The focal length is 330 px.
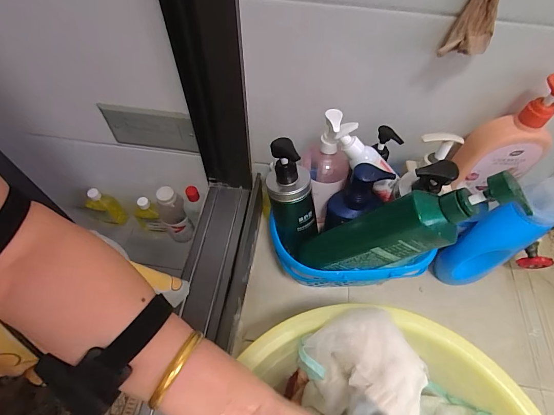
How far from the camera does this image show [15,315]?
0.238m

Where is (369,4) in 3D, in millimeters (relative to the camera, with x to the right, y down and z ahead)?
(105, -231, 375)

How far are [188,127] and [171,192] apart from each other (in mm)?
181

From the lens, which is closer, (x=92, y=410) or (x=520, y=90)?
(x=92, y=410)

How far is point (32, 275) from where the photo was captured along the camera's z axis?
0.760 feet

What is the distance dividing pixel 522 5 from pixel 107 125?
0.623 m

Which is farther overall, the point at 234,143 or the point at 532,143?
the point at 234,143

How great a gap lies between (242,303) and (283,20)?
428 mm

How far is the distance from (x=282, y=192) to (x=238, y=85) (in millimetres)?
185

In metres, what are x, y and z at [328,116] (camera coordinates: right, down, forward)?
(0.067, -0.120, 0.432)

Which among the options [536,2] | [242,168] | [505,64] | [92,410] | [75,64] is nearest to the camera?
[92,410]

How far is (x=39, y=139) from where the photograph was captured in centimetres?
65.7

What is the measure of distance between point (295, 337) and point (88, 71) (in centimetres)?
49.3

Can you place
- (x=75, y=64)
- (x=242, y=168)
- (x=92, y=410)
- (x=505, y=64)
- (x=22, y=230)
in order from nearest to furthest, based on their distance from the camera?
(x=22, y=230)
(x=92, y=410)
(x=505, y=64)
(x=75, y=64)
(x=242, y=168)

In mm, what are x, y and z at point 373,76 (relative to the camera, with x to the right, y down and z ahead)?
(135, -184, 461)

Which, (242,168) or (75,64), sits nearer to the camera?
(75,64)

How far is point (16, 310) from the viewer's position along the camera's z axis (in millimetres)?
237

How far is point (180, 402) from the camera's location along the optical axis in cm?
25.3

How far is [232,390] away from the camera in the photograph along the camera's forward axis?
0.268 m

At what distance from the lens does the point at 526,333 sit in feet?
1.837

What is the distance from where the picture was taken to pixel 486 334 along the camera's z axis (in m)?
0.560

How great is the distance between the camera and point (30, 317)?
23.9 cm

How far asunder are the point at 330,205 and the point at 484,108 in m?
0.250
